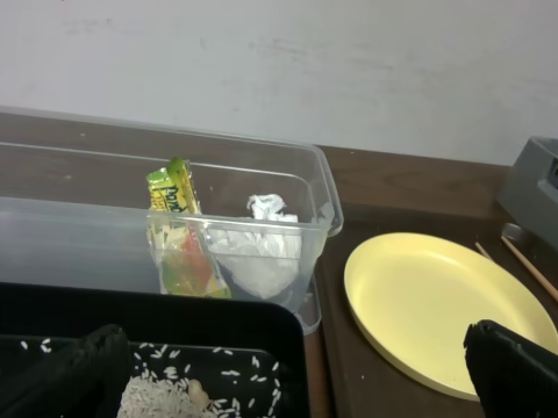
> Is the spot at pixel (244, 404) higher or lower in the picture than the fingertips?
Lower.
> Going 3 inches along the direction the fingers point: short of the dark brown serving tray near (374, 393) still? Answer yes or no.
Yes.
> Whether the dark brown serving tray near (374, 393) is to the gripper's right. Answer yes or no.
Yes.
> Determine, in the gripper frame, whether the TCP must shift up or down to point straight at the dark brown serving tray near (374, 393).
Down.
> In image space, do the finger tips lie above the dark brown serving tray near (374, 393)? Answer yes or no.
Yes.
